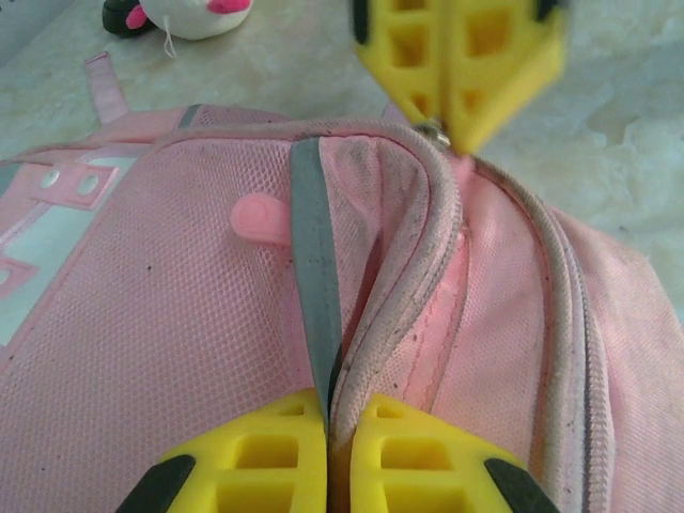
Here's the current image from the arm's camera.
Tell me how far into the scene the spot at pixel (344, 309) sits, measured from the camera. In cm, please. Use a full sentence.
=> The spot at pixel (344, 309) lies at roughly 9 cm from the camera.
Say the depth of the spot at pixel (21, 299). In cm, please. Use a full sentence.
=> The spot at pixel (21, 299) sits 18 cm from the camera.
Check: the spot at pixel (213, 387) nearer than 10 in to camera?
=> yes
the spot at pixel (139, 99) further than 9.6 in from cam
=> yes
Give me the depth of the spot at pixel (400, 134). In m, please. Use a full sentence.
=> The camera sees the spot at pixel (400, 134) at a depth of 0.10 m.
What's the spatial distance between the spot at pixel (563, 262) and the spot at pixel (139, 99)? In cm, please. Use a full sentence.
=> The direct distance between the spot at pixel (563, 262) and the spot at pixel (139, 99) works out to 41 cm.
